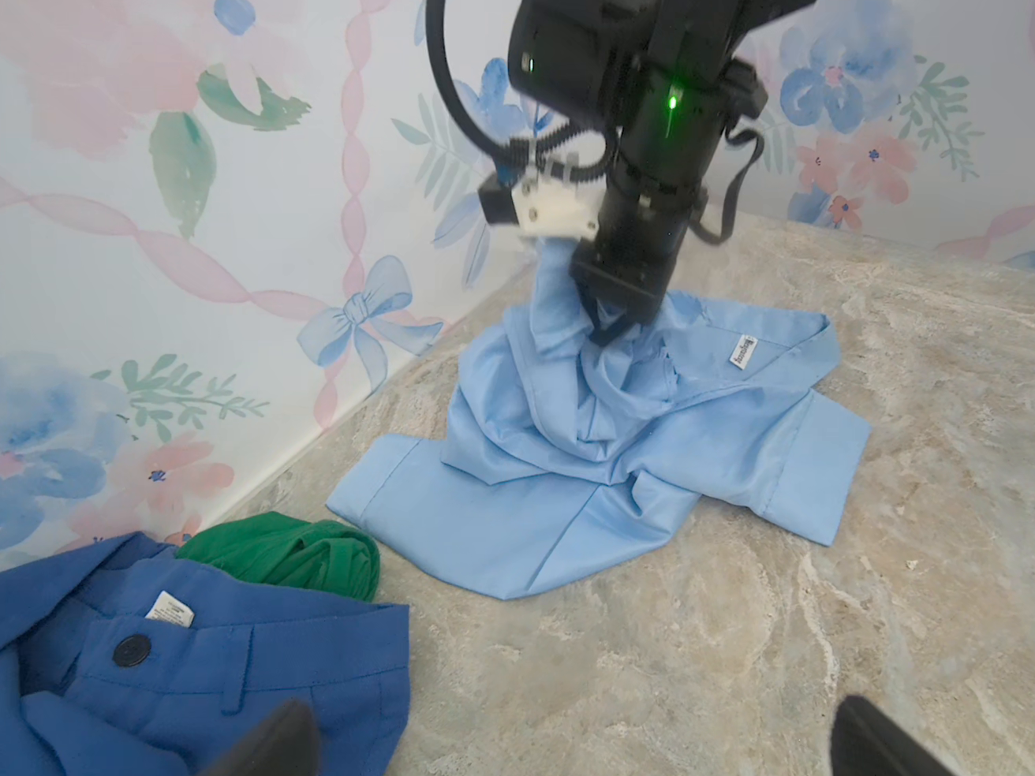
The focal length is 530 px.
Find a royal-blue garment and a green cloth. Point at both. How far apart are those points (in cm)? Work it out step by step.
Royal-blue garment: pixel (36, 736), depth ≈ 31.5 cm
Green cloth: pixel (267, 549), depth ≈ 40.9 cm
Difference in the image plane ≈ 11.7 cm
Depth difference = 40.9 − 31.5 = 9.4 cm
Distance = √(difference in the image plane² + depth difference²) = √(11.7² + 9.4²) = 15.0 cm
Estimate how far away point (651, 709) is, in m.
0.35
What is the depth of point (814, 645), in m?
0.35
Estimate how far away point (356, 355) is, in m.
0.61
